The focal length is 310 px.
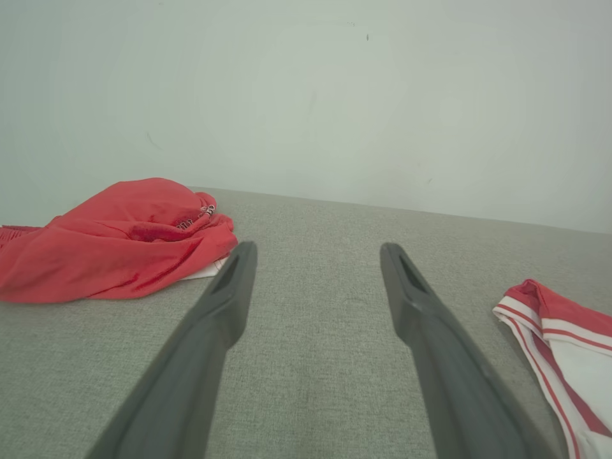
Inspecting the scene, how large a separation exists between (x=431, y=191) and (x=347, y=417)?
1.871ft

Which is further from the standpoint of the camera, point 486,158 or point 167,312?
point 486,158

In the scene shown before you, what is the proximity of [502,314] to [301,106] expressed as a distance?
489mm

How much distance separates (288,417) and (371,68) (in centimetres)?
57.4

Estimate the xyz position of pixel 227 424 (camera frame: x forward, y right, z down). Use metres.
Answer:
(0.182, -0.048, 0.120)

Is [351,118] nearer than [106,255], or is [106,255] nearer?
[106,255]

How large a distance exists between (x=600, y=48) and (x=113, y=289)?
84.8 centimetres

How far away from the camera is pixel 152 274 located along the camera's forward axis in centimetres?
26.2

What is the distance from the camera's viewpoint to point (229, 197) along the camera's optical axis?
45.7cm

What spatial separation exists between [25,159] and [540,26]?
104.2 cm

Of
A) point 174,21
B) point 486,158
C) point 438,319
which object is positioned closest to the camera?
point 438,319

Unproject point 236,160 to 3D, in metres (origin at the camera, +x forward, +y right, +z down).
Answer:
(0.642, -0.142, -0.141)

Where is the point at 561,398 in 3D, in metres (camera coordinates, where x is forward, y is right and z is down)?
(0.210, 0.187, 0.123)

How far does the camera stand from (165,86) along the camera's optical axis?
583 mm

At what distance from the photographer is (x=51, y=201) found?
0.69 metres

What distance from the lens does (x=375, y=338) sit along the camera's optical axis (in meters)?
0.24

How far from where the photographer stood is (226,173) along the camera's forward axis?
65.4cm

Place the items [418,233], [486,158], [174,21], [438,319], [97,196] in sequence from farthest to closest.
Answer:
[486,158], [174,21], [418,233], [97,196], [438,319]

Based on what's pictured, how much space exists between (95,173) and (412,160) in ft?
2.20

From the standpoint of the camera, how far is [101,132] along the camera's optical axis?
61.9 cm

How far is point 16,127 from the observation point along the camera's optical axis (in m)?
0.62

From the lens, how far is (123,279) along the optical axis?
0.843 feet

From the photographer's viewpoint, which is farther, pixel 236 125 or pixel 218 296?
pixel 236 125
